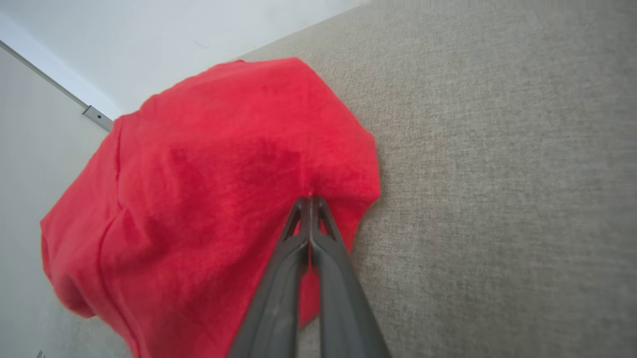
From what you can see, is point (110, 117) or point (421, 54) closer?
point (421, 54)

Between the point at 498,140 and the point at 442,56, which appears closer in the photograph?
the point at 498,140

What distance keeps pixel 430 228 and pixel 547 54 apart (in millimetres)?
104

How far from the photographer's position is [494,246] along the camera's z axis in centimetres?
8.1

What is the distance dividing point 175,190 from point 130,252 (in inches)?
1.17

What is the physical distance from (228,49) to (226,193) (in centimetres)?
56.9

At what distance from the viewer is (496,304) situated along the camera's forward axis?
7.4 centimetres

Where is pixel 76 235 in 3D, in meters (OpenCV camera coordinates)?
(-0.114, 0.027, 0.110)

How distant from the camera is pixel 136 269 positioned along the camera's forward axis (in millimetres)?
94

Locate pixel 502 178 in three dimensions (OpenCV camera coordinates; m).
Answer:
(0.070, 0.000, 0.091)

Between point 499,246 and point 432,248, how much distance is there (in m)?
0.021

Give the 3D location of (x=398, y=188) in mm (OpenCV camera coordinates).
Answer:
(36, 5, 108)

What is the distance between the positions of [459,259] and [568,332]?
3.3 centimetres

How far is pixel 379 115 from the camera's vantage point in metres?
0.137

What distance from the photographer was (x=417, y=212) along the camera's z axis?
0.099 meters

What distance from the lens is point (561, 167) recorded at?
0.273ft

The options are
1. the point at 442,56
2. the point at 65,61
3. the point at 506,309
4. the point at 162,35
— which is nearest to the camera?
the point at 506,309

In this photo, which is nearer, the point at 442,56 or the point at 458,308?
the point at 458,308

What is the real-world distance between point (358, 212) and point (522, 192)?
60 mm

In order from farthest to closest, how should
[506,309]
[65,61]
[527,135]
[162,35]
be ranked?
1. [65,61]
2. [162,35]
3. [527,135]
4. [506,309]

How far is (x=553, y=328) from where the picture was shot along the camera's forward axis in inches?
2.55

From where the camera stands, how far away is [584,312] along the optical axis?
0.207ft

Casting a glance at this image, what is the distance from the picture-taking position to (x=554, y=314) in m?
0.066
